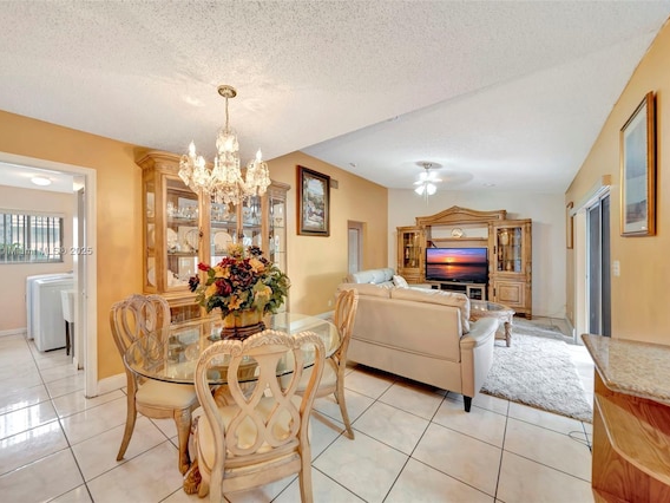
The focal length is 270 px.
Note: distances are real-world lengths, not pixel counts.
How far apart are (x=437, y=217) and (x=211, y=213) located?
4.82m

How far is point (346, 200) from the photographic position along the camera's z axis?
5697 millimetres

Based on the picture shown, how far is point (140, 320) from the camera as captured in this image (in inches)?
77.5

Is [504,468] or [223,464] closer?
[223,464]

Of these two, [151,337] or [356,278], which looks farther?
[356,278]

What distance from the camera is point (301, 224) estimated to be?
14.9ft

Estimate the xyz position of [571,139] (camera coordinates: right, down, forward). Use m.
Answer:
(2.53, -1.20, 3.11)

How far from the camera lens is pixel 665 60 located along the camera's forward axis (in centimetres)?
157

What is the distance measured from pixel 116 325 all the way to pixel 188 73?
169 centimetres

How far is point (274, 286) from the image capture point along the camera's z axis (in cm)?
188

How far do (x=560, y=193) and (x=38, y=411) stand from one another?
805 centimetres

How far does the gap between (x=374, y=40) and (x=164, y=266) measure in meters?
2.59

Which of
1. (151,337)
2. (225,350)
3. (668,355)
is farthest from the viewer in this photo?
(151,337)

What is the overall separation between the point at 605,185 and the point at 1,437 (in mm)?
5221

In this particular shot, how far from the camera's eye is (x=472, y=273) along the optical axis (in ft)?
19.3

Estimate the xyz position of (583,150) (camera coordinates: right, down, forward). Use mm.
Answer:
(2874, -1182, 3385)

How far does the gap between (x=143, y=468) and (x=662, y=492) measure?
2555 millimetres

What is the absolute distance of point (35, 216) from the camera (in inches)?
167

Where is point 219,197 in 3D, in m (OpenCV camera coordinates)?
(-0.92, -0.42, 2.08)

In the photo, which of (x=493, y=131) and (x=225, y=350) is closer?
(x=225, y=350)

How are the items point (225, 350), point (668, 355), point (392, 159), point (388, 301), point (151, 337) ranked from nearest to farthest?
point (225, 350) < point (668, 355) < point (151, 337) < point (388, 301) < point (392, 159)

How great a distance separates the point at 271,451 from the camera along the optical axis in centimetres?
119

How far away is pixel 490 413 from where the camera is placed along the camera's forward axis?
2.32 m
